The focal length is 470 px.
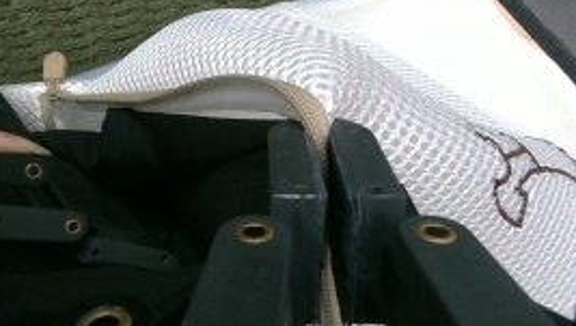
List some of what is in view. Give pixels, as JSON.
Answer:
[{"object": "white mesh laundry bag", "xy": [423, 85]}]

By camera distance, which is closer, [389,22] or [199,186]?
[199,186]

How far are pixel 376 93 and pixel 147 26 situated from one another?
7.52 inches

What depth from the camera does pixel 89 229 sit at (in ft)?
0.48

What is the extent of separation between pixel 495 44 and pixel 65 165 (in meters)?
0.34

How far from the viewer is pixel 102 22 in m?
0.27

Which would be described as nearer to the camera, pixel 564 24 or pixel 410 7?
pixel 410 7

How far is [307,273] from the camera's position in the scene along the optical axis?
82mm

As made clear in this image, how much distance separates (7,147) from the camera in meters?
0.14

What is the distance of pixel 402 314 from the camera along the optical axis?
7.3cm

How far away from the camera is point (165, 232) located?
17.9 centimetres

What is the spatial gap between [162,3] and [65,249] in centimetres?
18.4

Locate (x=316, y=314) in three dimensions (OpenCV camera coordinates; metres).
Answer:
(0.005, 0.026, 0.083)

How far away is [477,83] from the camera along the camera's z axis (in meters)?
0.35

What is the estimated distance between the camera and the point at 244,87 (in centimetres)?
14.3

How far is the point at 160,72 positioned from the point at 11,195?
6.2 centimetres

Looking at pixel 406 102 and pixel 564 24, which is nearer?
pixel 406 102

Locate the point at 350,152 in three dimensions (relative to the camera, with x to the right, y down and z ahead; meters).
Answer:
(0.012, -0.002, 0.092)
